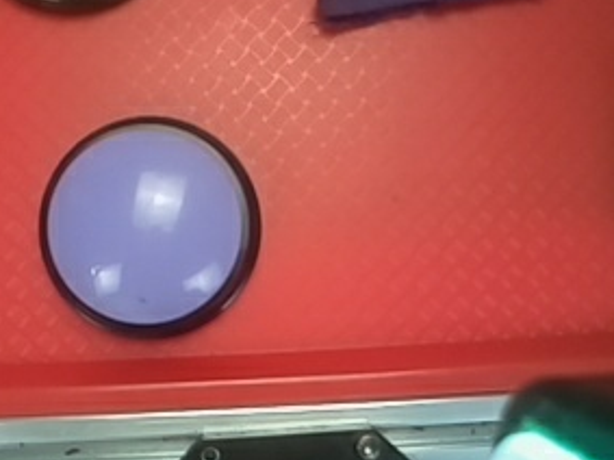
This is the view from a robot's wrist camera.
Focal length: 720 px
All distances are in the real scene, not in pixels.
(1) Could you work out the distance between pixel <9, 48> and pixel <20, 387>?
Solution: about 5.5 inches
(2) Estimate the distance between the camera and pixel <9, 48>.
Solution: about 11.2 inches
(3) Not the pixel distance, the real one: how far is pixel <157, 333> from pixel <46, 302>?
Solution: about 1.9 inches
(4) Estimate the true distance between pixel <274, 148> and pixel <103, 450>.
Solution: about 5.5 inches
